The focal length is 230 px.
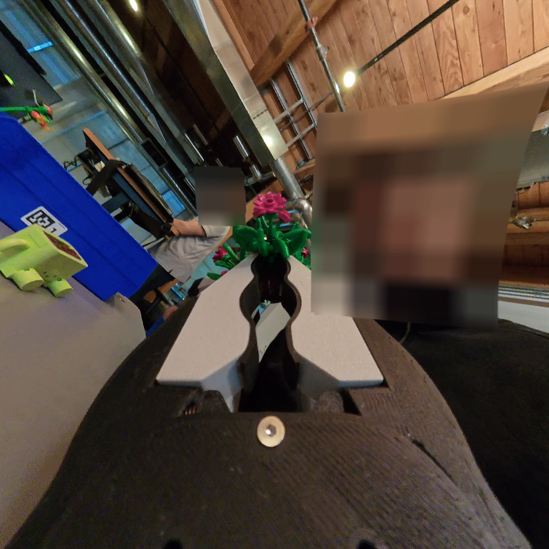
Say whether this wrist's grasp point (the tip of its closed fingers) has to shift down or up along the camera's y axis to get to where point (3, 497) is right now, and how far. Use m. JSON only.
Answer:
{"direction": "down", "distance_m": 0.090}

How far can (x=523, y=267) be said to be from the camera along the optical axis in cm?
257.3

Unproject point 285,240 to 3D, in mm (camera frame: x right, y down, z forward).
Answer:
(6, -19, 126)

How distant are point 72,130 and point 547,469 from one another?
7243mm

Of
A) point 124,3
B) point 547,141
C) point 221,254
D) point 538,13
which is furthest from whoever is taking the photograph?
point 124,3

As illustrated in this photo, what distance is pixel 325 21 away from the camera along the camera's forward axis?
2.19m

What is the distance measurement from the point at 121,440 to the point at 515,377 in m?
0.33

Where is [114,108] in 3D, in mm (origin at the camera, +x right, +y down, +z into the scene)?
(-3417, -3539, 4919)

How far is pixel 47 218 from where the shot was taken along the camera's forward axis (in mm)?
326

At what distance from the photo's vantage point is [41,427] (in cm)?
11.0

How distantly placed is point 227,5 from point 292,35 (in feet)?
4.13

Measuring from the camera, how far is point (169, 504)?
41mm

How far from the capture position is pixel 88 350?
206mm

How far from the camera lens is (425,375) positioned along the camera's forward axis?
0.217 ft

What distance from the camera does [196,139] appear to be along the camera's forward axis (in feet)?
14.04

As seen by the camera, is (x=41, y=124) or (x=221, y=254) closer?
(x=221, y=254)

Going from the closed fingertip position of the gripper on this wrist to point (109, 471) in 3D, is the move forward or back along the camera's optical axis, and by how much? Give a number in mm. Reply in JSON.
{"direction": "back", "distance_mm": 108}

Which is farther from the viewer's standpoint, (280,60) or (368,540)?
(280,60)

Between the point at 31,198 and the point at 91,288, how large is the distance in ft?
0.47

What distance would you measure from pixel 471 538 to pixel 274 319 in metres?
3.32

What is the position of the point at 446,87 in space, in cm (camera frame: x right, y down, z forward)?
(145.7, -159.1, 195.5)

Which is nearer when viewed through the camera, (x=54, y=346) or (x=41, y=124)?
(x=54, y=346)

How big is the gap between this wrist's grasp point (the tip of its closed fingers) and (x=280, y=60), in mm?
3296

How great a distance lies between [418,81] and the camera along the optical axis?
6.733ft

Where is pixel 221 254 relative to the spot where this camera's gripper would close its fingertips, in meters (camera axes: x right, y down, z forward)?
(-0.036, 0.001, 0.001)

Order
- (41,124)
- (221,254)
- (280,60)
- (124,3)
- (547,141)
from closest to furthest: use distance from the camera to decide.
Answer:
(221,254) → (41,124) → (547,141) → (280,60) → (124,3)

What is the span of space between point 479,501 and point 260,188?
13.421 feet
